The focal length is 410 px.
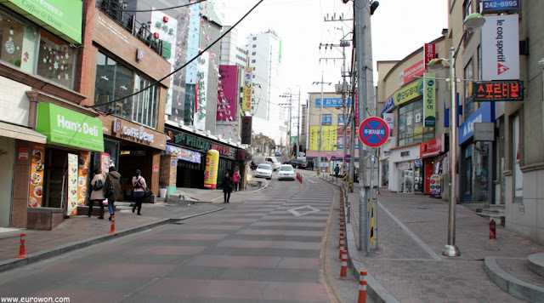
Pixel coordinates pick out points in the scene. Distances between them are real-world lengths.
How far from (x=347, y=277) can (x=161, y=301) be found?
334 centimetres

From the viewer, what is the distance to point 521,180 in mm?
11047

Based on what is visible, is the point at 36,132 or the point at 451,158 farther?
the point at 36,132

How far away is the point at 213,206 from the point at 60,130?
9.35 metres

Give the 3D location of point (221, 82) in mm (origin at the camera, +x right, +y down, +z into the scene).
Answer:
(-6487, -8886, 52281)

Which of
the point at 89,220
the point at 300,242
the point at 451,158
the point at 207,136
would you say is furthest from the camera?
the point at 207,136

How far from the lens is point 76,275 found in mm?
7078

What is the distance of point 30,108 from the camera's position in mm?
11664

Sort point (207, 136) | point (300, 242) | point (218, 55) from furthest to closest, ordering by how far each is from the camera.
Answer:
point (218, 55)
point (207, 136)
point (300, 242)

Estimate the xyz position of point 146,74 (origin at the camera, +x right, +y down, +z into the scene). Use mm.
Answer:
(-5945, -3648, 19328)

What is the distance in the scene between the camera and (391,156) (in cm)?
3741

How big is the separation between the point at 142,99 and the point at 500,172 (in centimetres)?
1567

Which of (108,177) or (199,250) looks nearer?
(199,250)

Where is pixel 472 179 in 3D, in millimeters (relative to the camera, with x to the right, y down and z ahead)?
(10183, 1405, 20734)

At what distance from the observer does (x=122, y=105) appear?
58.0 feet

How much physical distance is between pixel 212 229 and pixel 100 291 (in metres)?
6.85

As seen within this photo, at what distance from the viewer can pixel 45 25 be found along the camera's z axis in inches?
484

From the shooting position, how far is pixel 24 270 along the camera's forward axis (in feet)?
24.5

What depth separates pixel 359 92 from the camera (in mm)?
10109

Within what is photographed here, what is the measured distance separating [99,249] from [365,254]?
240 inches

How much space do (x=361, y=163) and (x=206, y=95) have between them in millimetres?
35060

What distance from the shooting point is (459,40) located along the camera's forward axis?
2319 centimetres

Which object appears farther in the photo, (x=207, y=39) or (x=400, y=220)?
(x=207, y=39)
